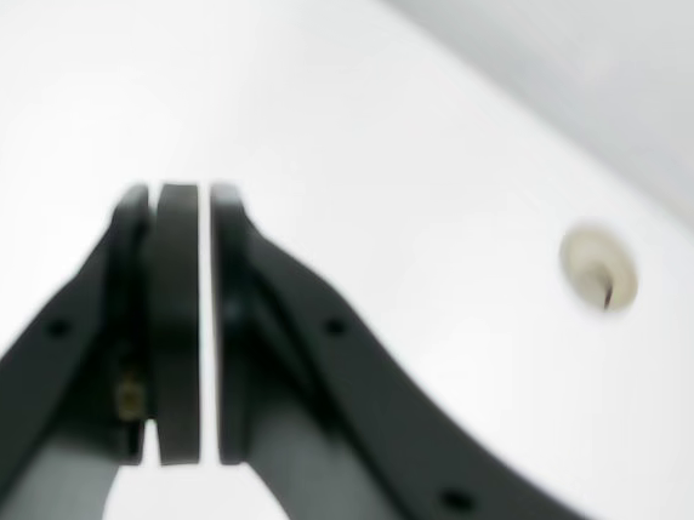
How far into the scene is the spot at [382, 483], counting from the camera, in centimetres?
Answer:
6.4 cm
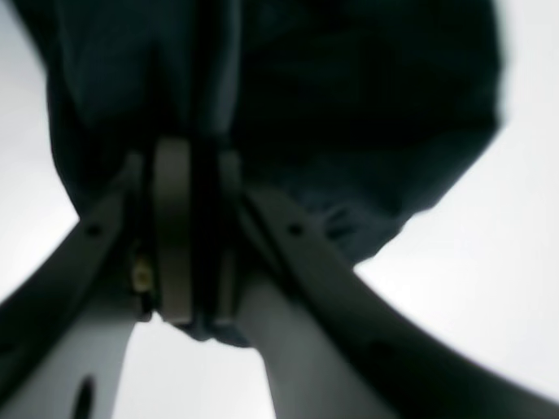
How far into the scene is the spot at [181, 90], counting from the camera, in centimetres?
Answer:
11.4 cm
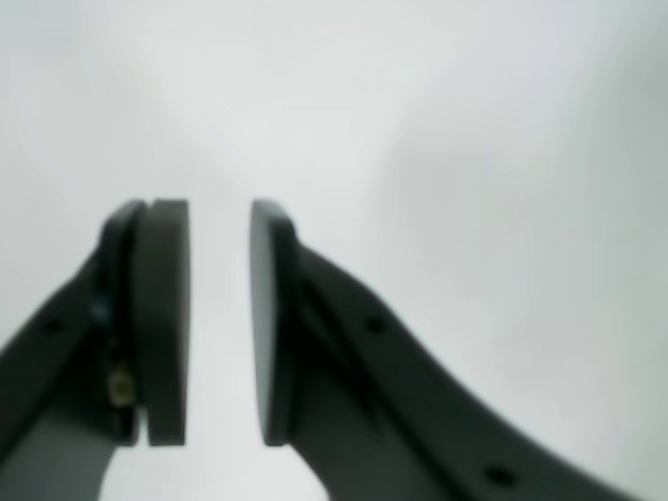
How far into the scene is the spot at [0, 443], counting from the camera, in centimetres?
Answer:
5.5 cm
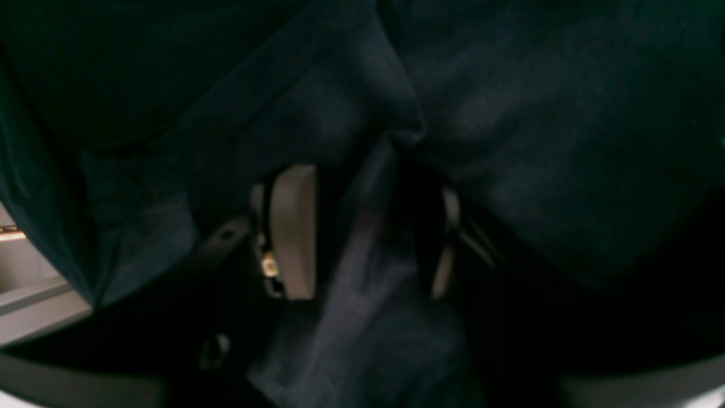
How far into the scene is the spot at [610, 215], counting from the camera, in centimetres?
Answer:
10.1 cm
